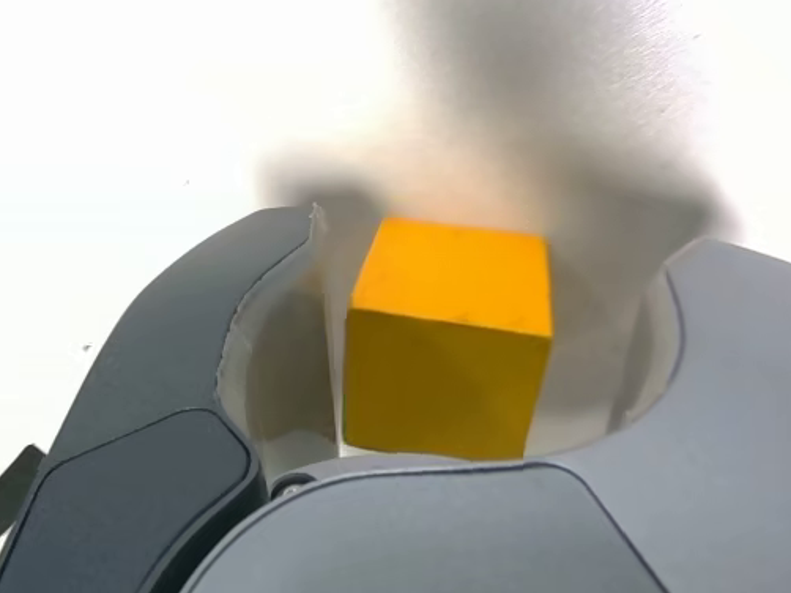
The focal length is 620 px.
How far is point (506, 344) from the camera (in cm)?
11.7
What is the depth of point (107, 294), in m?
0.197
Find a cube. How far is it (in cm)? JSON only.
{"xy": [451, 335], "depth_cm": 11.9}
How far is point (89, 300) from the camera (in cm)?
20.1
